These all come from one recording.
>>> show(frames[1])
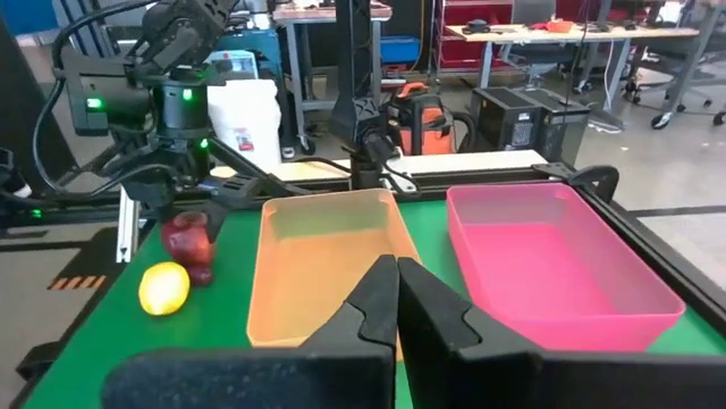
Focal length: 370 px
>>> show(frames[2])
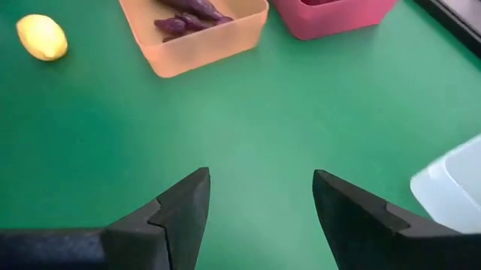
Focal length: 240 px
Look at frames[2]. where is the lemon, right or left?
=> Left
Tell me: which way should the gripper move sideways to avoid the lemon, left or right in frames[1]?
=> Right
